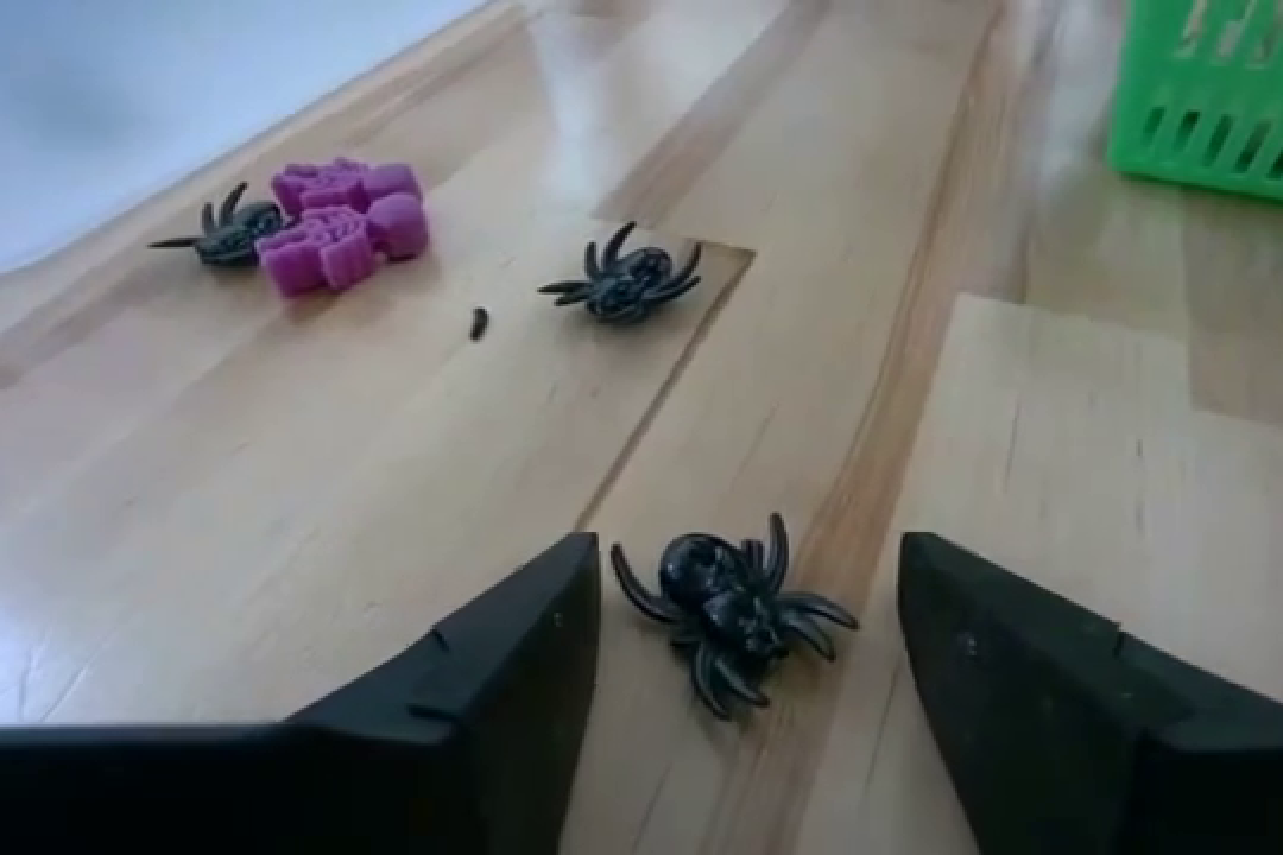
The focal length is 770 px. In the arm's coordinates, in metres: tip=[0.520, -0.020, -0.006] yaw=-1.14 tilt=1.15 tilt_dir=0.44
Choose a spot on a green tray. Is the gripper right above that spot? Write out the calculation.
Green tray: at (1274, 105)
Going straight down, the gripper lands at: (752, 568)
Offset right in the picture ≈ 0.114 m
Offset up in the picture ≈ 0.096 m
Picture right, in the arm's axes = (cos(yaw), sin(yaw)) = (cos(-1.14), sin(-1.14)) = (0.418, -0.909)
Picture up, in the arm's axes = (-sin(yaw), cos(yaw)) = (0.909, 0.418)
Move = offset right * picture right + offset up * picture up = 0.114 * (0.418, -0.909) + 0.096 * (0.909, 0.418) = (0.135, -0.063) m
Target = tip + move = (0.520, -0.020) + (0.135, -0.063) = (0.655, -0.083) m
Distance to move = sqrt(0.135^2 + (-0.063)^2) = 0.149 m
Lined up (within 0.02 m)? 0.149 >= 0.02, so no
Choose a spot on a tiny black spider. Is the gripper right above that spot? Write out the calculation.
Tiny black spider: at (234, 229)
Going straight down, the gripper lands at: (752, 568)
Offset right in the picture ≈ -0.114 m
Offset up in the picture ≈ 0.093 m
Picture right, in the arm's axes = (cos(yaw), sin(yaw)) = (cos(-1.14), sin(-1.14)) = (0.418, -0.909)
Picture up, in the arm's axes = (-sin(yaw), cos(yaw)) = (0.909, 0.418)
Move = offset right * picture right + offset up * picture up = -0.114 * (0.418, -0.909) + 0.093 * (0.909, 0.418) = (0.037, 0.143) m
Target = tip + move = (0.520, -0.020) + (0.037, 0.143) = (0.557, 0.123) m
Distance to move = sqrt(0.037^2 + 0.143^2) = 0.148 m
Lined up (within 0.02 m)? 0.148 >= 0.02, so no
